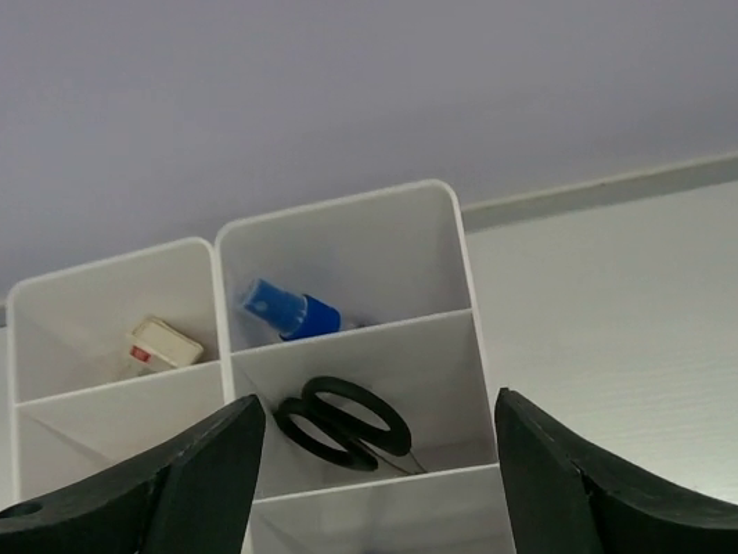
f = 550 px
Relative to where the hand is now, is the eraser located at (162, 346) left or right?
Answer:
left
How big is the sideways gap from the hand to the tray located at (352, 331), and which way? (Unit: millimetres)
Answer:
left by 11 millimetres
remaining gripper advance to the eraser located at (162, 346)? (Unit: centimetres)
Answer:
around 7.5 centimetres
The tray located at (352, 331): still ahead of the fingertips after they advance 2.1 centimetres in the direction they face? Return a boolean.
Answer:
true
